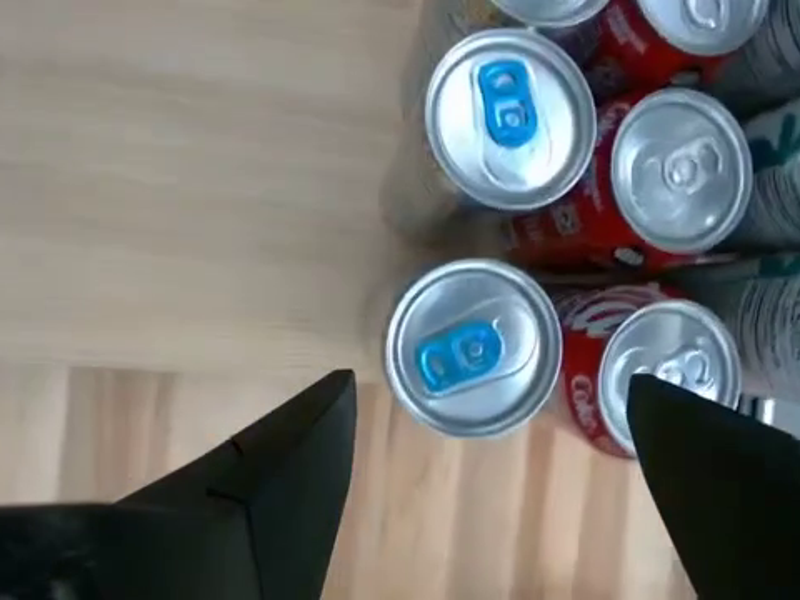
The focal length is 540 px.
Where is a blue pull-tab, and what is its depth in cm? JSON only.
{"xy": [509, 109], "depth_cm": 15.5}
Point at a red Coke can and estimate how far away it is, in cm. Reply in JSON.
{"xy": [650, 210], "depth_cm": 17.8}
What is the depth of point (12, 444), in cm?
28.1
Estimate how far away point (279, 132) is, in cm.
27.0
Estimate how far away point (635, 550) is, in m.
0.364
